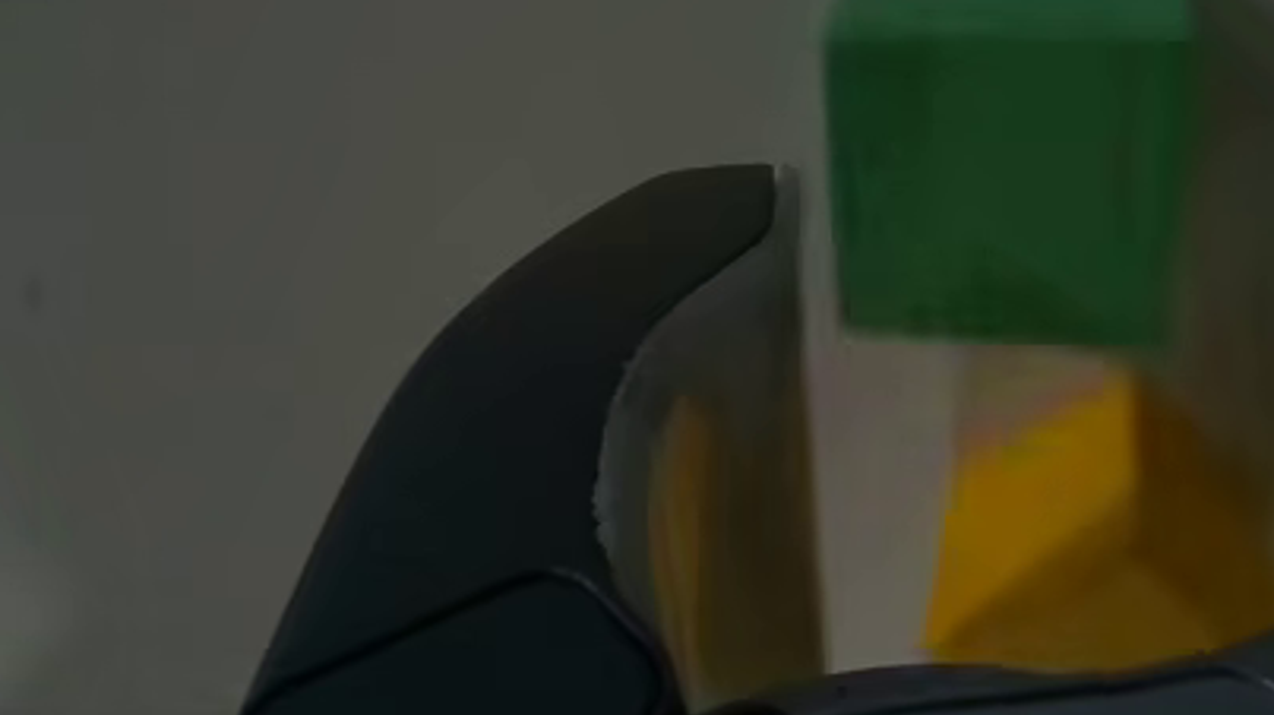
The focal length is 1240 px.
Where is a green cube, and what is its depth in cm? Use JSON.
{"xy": [1006, 64], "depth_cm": 11.9}
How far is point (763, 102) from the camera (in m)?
0.183
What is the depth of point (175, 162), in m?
0.214
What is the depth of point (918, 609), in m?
0.229
